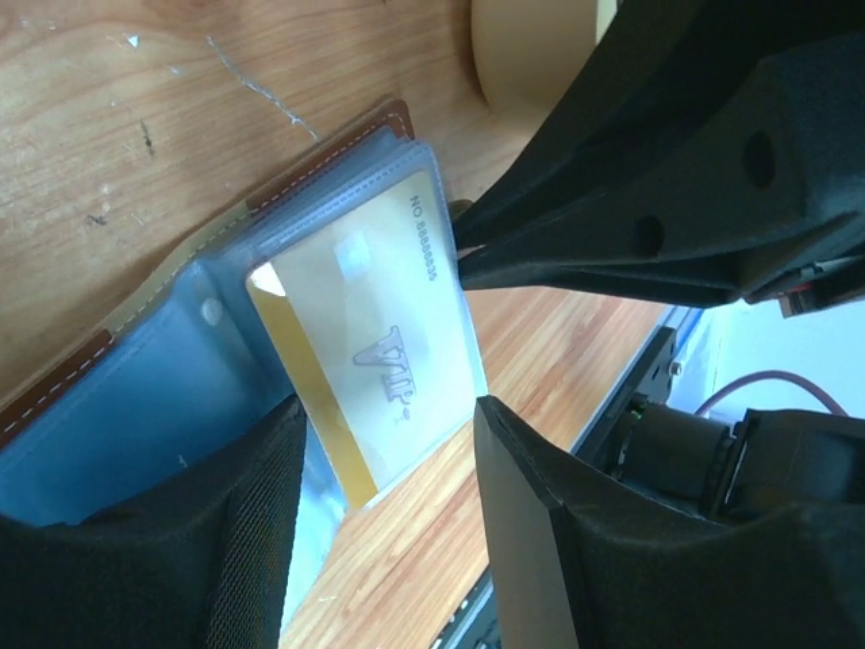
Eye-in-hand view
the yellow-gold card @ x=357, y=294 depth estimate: 0.142 meters
